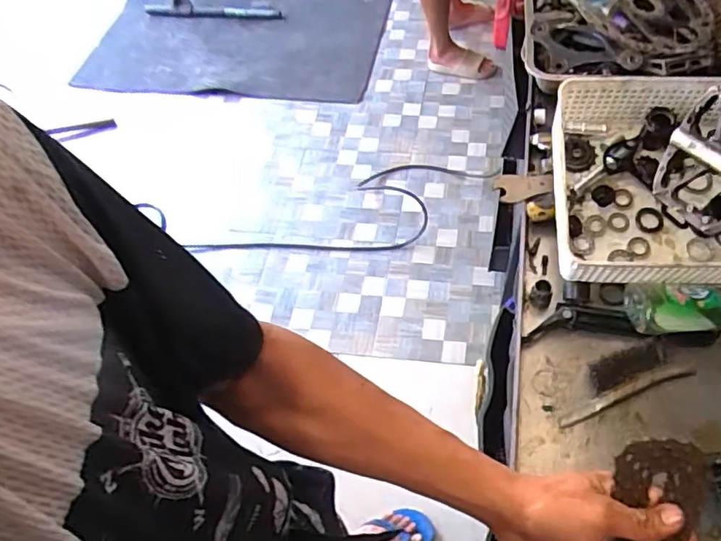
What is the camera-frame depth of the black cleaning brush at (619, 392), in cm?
61.6
